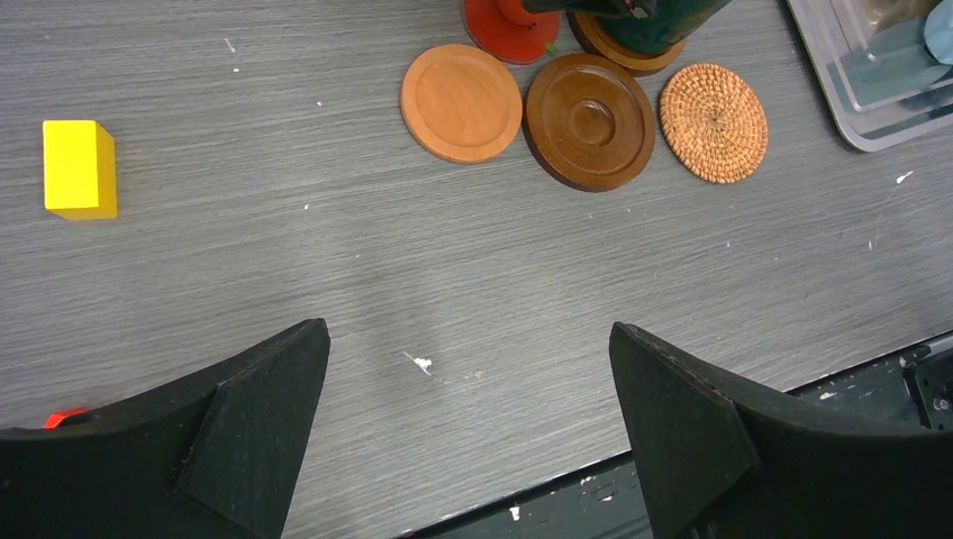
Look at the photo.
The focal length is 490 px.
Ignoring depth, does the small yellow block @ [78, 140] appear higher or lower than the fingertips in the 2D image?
Higher.
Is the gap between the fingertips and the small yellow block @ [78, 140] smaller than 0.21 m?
No.
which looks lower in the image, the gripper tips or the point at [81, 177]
The gripper tips.
